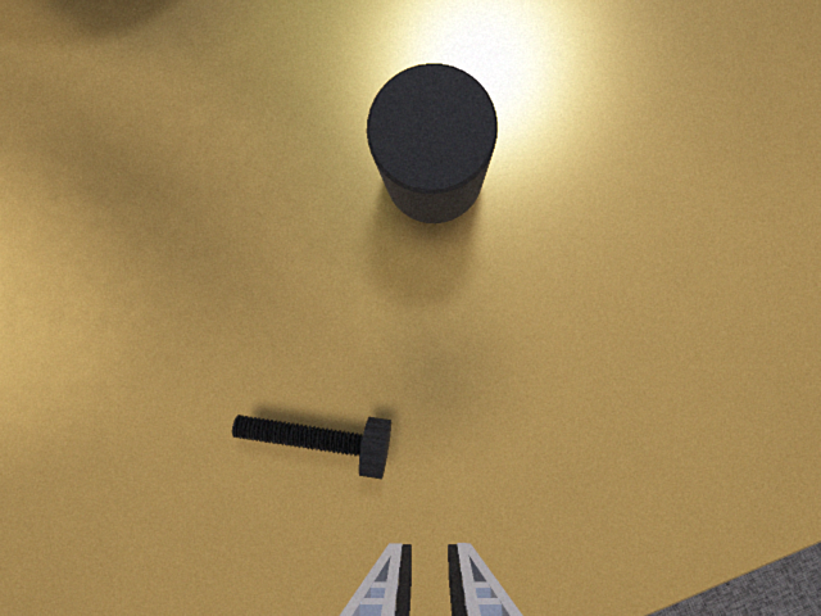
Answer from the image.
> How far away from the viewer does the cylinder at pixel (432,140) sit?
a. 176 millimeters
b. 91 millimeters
a. 176 millimeters
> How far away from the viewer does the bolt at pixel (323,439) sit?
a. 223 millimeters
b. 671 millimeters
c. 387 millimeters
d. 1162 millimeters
a. 223 millimeters
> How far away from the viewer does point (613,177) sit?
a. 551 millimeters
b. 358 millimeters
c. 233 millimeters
c. 233 millimeters
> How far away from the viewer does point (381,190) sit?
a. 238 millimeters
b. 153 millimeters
a. 238 millimeters
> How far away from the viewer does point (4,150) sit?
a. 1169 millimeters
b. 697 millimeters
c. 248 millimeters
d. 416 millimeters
c. 248 millimeters
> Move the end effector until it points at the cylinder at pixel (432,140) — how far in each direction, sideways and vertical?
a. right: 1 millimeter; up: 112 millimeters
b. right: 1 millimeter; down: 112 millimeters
a. right: 1 millimeter; up: 112 millimeters
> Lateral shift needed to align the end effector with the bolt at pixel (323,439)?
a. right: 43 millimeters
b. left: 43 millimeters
b. left: 43 millimeters
